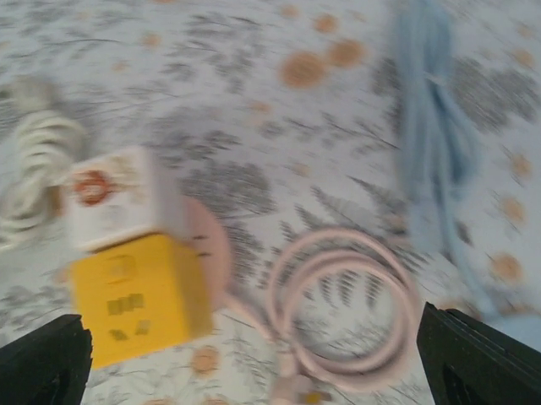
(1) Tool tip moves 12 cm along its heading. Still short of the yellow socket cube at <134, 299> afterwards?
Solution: Nope.
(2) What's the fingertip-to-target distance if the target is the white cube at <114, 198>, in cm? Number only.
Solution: 14.6
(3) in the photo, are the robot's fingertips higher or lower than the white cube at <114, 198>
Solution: Lower.
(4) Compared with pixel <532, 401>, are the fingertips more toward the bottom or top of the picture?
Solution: Top.
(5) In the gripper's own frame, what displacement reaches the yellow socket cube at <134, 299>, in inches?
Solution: left: 2.6 / down: 2.1 / forward: 3.0
